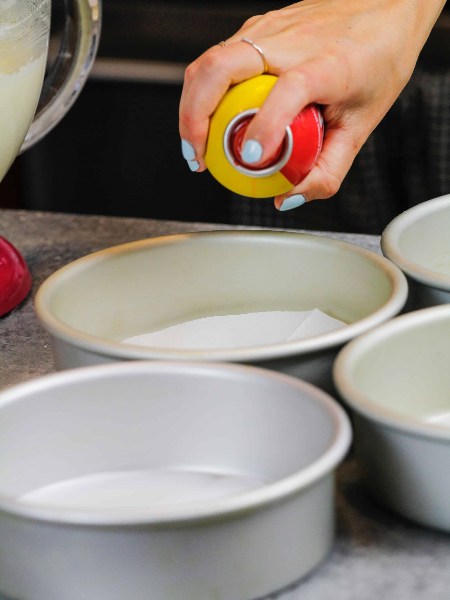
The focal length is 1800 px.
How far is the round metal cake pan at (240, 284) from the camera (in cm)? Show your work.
Edges: (41, 284), (397, 314)
True size ≈ 20.5 cm
Size in pixels = √((397 - 41)² + (314 - 284)²) = 357 px
Depth = focal length · true size / size in pixels = 1800 · 20.5 / 357 = 103.4 cm
